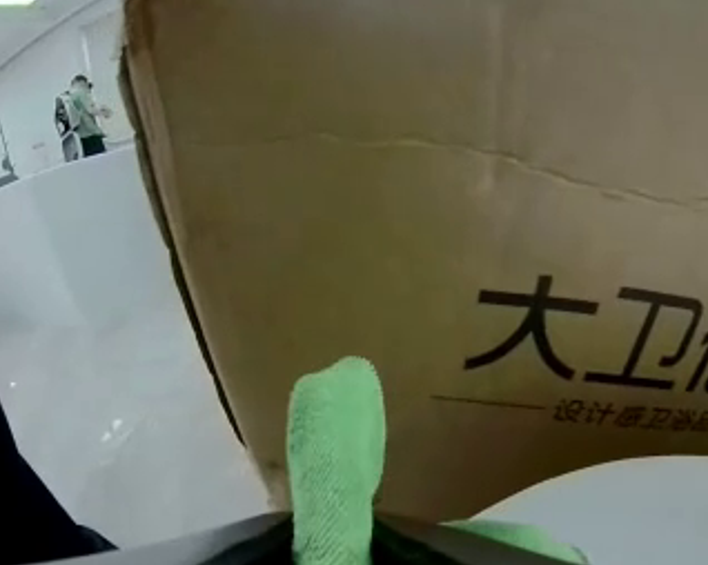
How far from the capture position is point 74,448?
0.659 m

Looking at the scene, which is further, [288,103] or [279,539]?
[288,103]

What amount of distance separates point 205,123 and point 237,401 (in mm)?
235

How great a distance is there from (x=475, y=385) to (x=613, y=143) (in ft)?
0.569

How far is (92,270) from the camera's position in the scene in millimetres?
1089

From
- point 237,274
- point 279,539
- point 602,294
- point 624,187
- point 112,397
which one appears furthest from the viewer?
point 112,397

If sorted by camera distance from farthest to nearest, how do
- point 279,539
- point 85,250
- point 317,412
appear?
point 85,250 > point 317,412 > point 279,539

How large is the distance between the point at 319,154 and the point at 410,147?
0.050 metres

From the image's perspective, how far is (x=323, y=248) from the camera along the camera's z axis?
211 millimetres

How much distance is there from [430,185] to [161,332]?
3.636ft

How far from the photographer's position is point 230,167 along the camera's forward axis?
20.1 centimetres

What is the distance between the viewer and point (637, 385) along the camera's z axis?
0.646 feet

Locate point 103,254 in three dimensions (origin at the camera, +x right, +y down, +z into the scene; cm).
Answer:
(-95.8, -14.5, 112.8)

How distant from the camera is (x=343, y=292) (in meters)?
0.220

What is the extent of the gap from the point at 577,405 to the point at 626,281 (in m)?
0.100

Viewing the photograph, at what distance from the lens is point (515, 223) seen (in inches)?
7.14

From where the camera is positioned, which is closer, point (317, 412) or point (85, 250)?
point (317, 412)

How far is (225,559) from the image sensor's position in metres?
0.057

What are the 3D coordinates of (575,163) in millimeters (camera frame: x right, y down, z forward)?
(115, -66, 161)

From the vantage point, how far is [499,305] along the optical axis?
0.201m

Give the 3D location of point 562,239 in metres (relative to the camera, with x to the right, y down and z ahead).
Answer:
(0.117, -0.028, 0.178)

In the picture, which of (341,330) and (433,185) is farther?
(341,330)

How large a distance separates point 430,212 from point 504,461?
0.216m
